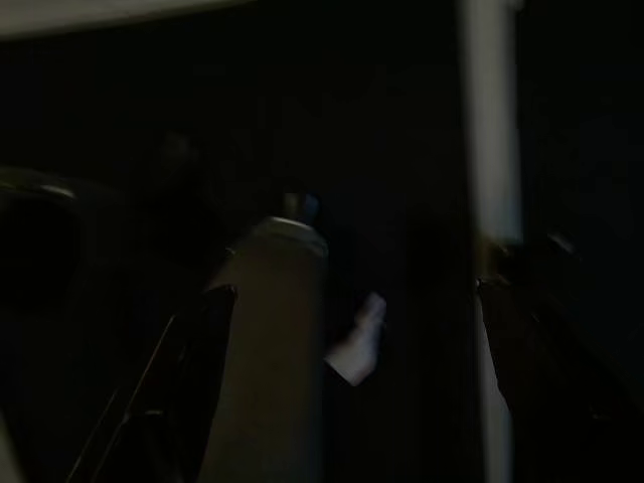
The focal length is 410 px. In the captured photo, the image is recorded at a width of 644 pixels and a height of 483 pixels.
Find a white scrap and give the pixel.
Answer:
(363, 338)

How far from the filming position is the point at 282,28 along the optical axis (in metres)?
0.468

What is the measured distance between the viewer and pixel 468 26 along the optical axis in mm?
458

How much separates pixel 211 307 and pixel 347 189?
408mm

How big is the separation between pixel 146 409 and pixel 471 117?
492 mm

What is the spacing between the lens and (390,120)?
48.2 centimetres

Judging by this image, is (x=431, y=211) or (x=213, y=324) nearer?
(x=213, y=324)

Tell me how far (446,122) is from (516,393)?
0.447 meters

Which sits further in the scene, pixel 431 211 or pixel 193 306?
pixel 431 211

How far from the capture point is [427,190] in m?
0.492

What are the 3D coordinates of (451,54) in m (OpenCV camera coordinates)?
(0.150, -0.214, 0.471)

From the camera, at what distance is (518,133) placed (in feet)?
1.567

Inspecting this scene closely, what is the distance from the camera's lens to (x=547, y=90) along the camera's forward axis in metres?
0.466

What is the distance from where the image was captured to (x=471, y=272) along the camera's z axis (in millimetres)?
503

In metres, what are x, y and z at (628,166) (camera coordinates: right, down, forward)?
(0.355, -0.085, 0.471)

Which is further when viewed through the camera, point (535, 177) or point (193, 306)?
point (535, 177)

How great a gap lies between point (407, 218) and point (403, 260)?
2.00 inches

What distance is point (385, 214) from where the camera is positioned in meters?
0.495
